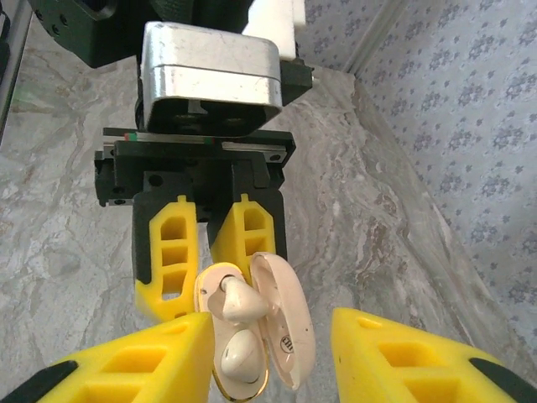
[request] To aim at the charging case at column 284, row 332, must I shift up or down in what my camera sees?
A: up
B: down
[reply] B
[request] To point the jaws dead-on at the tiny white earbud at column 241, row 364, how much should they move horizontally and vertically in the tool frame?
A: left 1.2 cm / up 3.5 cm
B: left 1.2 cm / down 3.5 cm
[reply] B
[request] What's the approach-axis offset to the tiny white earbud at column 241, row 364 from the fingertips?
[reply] 1.4 cm
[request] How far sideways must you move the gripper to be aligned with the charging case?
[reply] right 0.4 cm
